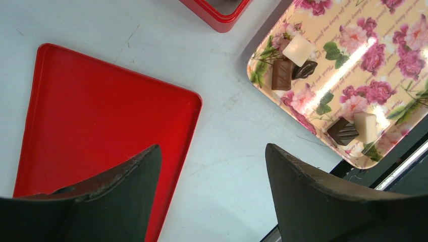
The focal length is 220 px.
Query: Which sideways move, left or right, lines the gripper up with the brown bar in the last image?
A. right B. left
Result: A
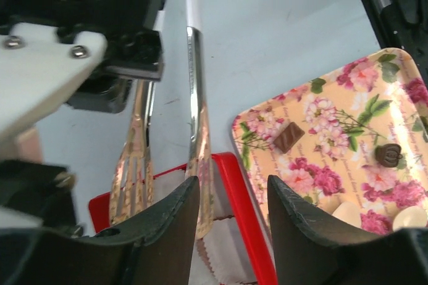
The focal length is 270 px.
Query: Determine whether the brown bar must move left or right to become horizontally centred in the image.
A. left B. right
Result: A
